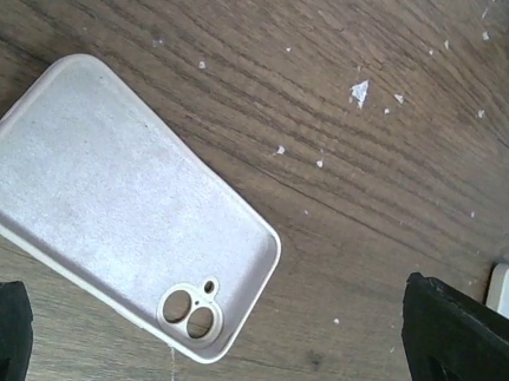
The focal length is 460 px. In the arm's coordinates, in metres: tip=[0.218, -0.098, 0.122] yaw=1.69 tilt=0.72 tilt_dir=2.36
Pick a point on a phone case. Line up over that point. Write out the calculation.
Phone case: pixel (82, 176)
Spot straight below the gripper: (57, 221)
Error right in the image: about 0.011 m
Error up in the image: about 0.018 m
Image right, in the arm's axes = (cos(yaw), sin(yaw)) = (cos(1.69), sin(1.69)) = (-0.119, 0.993)
Image up, in the arm's axes = (-sin(yaw), cos(yaw)) = (-0.993, -0.119)
Move = error right * image right + error up * image up = 0.011 * (-0.119, 0.993) + 0.018 * (-0.993, -0.119) = (-0.019, 0.009) m
New position = tip + move = (0.218, -0.098) + (-0.019, 0.009) = (0.199, -0.089) m
Length of the move = sqrt((-0.019)^2 + 0.009^2) = 0.021 m
Lined up already (within 0.02 m)? 0.021 >= 0.02, so no
